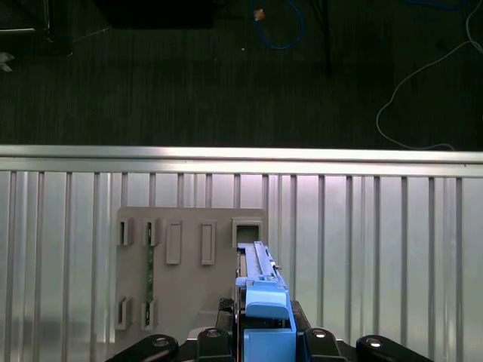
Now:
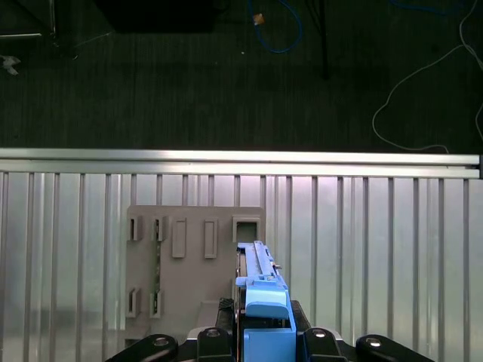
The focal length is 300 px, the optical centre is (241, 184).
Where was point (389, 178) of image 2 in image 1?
[402, 177]
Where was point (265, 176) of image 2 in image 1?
[267, 175]
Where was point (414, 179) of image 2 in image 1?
[430, 178]
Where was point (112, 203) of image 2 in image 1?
[101, 204]
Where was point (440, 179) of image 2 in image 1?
[458, 179]
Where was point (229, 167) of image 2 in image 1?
[229, 166]
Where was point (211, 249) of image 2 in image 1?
[209, 254]
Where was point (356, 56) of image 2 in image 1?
[360, 52]
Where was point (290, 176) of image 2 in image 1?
[295, 175]
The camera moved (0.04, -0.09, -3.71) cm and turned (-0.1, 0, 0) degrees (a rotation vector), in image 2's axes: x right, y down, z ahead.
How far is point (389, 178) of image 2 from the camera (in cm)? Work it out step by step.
Match in image 1: (402, 177)
Lens distortion: small
With the camera's turn undone = (402, 177) rotated by (0.1, 0, 0) degrees = (402, 176)
Disparity in x = 402 - 389 = 13 px
Pixels from centre = 402 - 241 = 161 px
Depth = (focal length * move right - pixels from centre * move ahead) / disparity = (300 * 0.04 - 161 * (-3.71)) / 13 = (12 - (-597.31)) / 13 = 609.31 / 13 = 46.9 cm
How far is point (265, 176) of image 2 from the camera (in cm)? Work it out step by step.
Match in image 1: (267, 175)
Lens distortion: small
With the camera's turn undone = (267, 175) rotated by (0.1, 0, 0) degrees = (267, 174)
Disparity in x = 267 - 265 = 2 px, too small to triangulate
Estimated depth ≈ 46.1 cm
